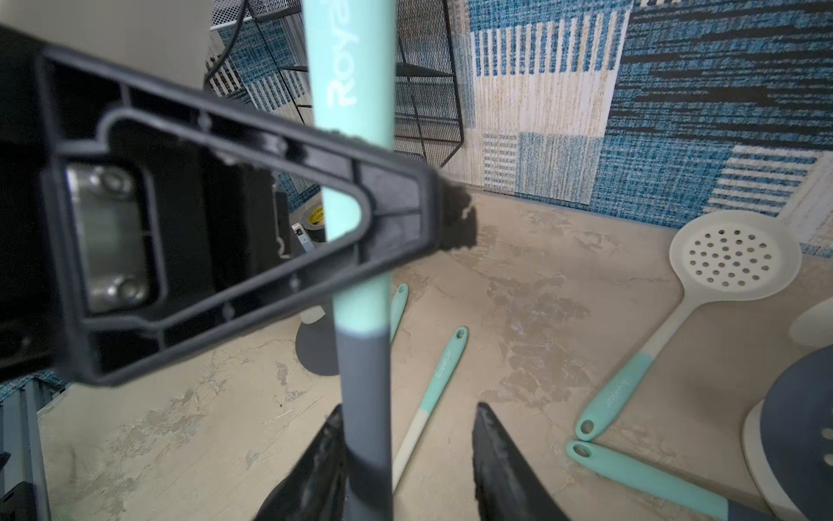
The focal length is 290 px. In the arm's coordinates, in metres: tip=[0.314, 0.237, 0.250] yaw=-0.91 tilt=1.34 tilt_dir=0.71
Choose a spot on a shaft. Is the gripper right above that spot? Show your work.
Shaft: at (362, 383)
Spot straight below the gripper: (413, 424)
Error right in the image ≈ -0.008 m
Error up in the image ≈ -0.002 m
Image right, in the arm's axes = (cos(yaw), sin(yaw)) = (cos(-0.91), sin(-0.91)) = (0.614, -0.790)
Image up, in the arm's axes = (-sin(yaw), cos(yaw)) = (0.790, 0.614)
Move = error right * image right + error up * image up = -0.008 * (0.614, -0.790) + (-0.002) * (0.790, 0.614) = (-0.006, 0.005) m
New position = tip + move = (0.314, 0.237) + (-0.006, 0.005) = (0.308, 0.242) m
Length of the move = sqrt((-0.006)^2 + 0.005^2) = 0.008 m
Lined up (within 0.02 m)? 0.008 < 0.02, so yes
